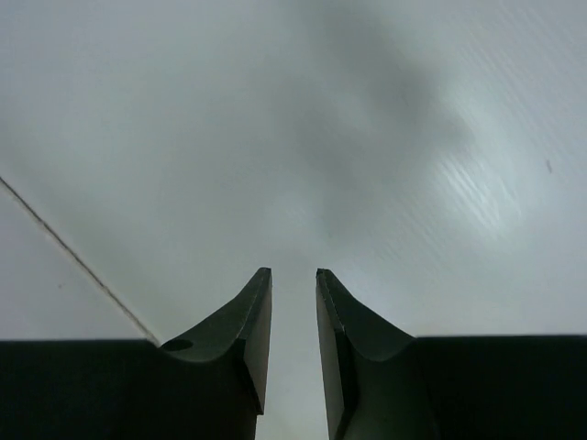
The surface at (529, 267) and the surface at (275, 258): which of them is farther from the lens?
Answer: the surface at (275, 258)
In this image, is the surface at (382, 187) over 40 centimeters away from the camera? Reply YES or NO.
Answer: NO
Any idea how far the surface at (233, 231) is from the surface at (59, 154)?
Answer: 19 centimeters
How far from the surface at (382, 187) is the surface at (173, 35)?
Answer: 20 centimeters
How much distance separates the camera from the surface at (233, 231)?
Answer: 32 centimeters
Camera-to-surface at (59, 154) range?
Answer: 34 centimeters
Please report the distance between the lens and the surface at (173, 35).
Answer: 28 centimeters
